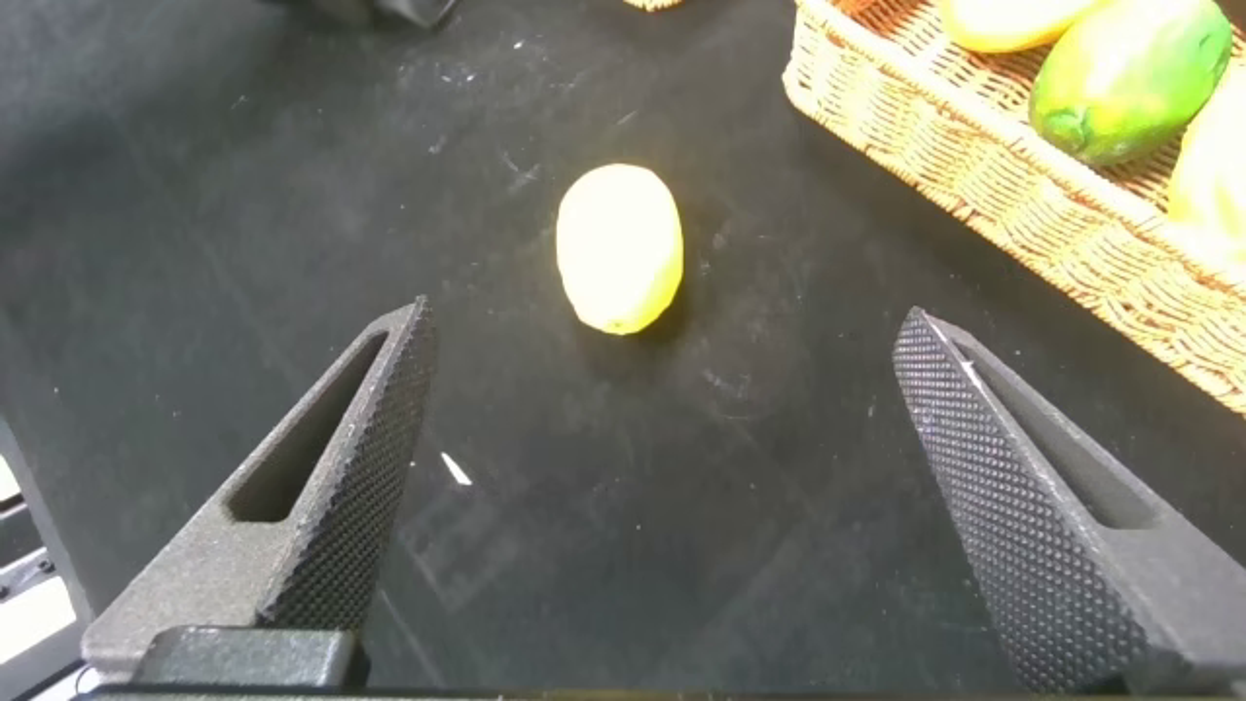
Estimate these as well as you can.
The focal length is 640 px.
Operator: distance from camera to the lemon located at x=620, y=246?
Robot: approx. 0.290 metres
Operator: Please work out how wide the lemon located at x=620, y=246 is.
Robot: approx. 0.061 metres
